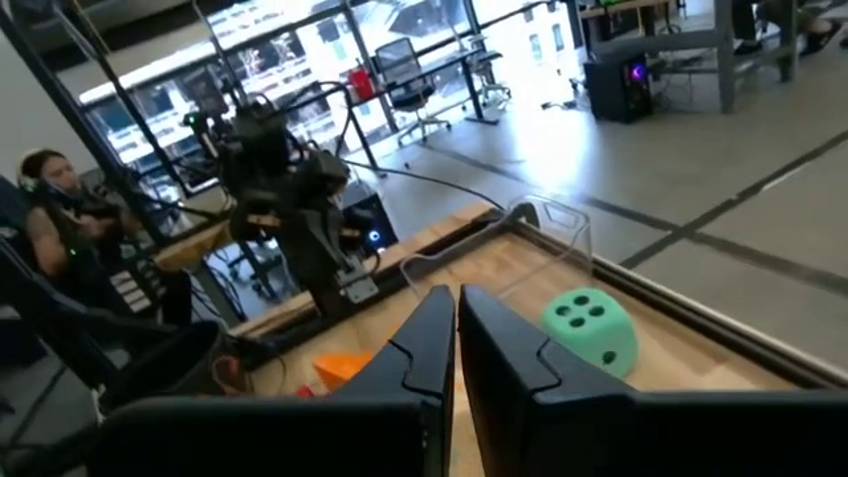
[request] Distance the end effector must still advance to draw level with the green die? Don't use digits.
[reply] Thirty centimetres.
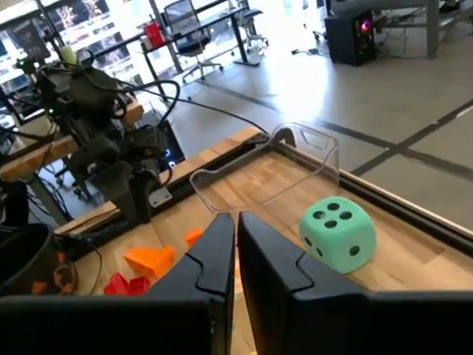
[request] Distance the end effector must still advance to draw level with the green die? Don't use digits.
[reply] Twenty-eight centimetres.
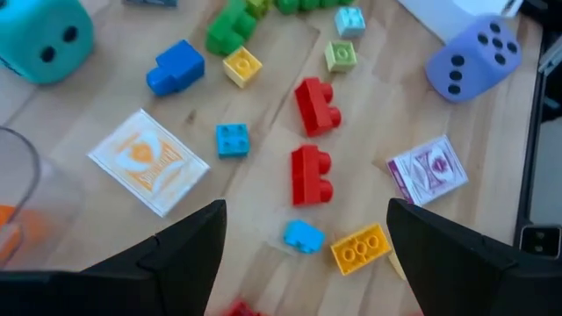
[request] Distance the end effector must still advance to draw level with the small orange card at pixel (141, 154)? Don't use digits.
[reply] Sixteen centimetres.
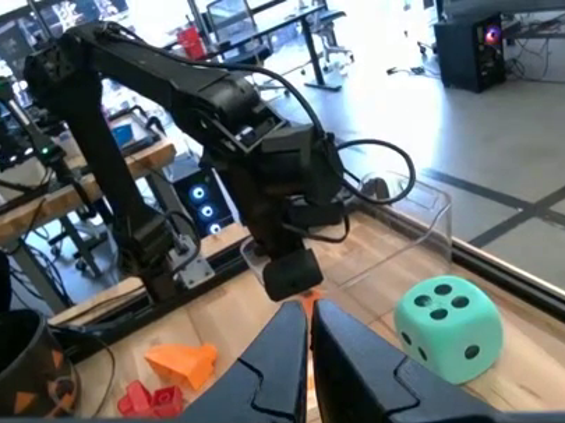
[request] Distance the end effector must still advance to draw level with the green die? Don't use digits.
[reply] Twenty-eight centimetres.
